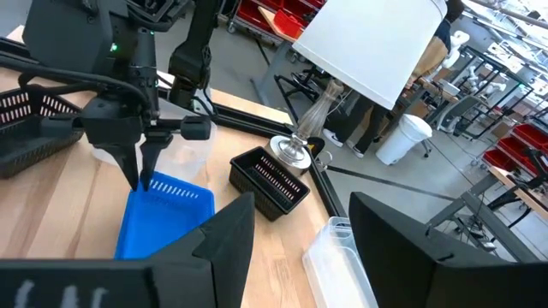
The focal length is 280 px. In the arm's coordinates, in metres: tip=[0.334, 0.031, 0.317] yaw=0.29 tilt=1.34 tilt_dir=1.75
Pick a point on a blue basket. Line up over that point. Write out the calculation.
Blue basket: at (168, 210)
Going straight down, the gripper lands: below the picture
Offset right in the picture ~ -0.060 m
Offset up in the picture ~ 0.229 m
Picture right, in the arm's axes = (cos(yaw), sin(yaw)) = (cos(0.29), sin(0.29)) = (0.958, 0.286)
Picture up, in the arm's axes = (-sin(yaw), cos(yaw)) = (-0.286, 0.958)
Move = offset right * picture right + offset up * picture up = -0.060 * (0.958, 0.286) + 0.229 * (-0.286, 0.958) = (-0.123, 0.202) m
Goal = tip + move = (0.334, 0.031) + (-0.123, 0.202) = (0.211, 0.233) m
Distance to move = sqrt((-0.123)**2 + 0.202**2) = 0.237 m
Lined up already (within 0.02 m)? 0.237 >= 0.02, so no
